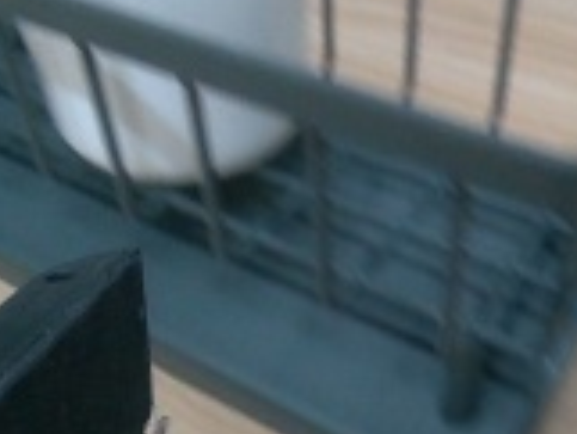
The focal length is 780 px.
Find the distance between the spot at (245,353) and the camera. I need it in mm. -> 193 mm.
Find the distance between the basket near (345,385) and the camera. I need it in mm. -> 182 mm.
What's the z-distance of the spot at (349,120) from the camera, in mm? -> 119 mm.
